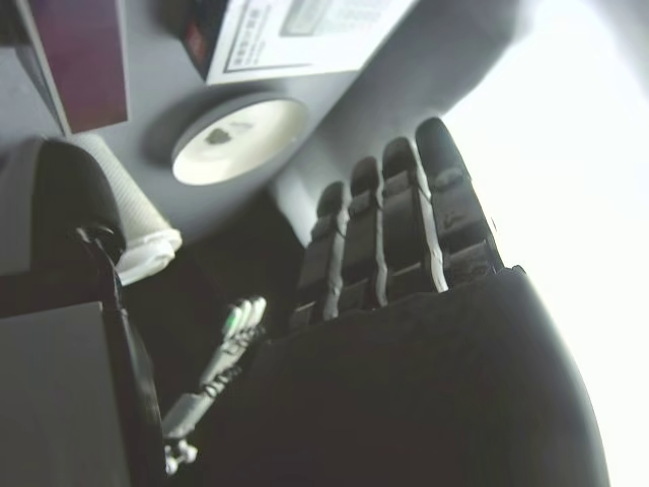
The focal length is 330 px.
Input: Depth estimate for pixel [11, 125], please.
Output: 9.0 in
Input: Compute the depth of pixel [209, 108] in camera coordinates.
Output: 13.9 in
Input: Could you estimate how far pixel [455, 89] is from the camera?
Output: 19.9 in
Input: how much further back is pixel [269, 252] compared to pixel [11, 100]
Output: 27.3 in
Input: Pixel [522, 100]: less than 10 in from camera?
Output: no
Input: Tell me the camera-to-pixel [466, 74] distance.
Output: 19.1 in
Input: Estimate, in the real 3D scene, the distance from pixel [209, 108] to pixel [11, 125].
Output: 6.6 in
